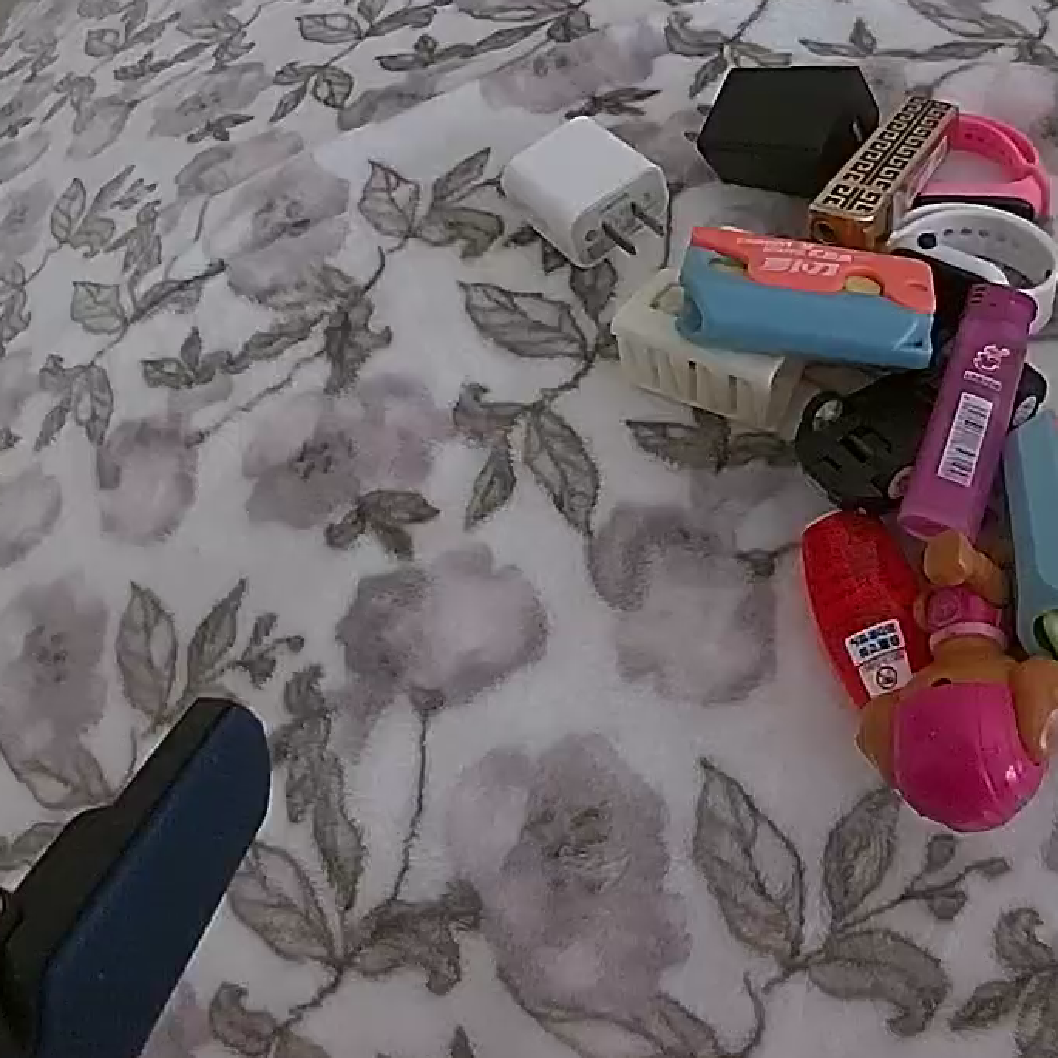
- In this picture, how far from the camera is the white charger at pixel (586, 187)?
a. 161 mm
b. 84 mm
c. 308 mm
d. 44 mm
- c
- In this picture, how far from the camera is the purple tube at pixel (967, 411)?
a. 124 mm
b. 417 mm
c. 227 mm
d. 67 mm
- c
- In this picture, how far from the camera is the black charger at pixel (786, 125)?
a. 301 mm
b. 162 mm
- a
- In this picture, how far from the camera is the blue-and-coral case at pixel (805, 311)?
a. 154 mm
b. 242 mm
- b
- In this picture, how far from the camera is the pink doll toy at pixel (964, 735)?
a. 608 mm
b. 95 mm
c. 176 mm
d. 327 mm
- c
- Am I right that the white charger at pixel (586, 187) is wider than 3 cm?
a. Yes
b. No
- a
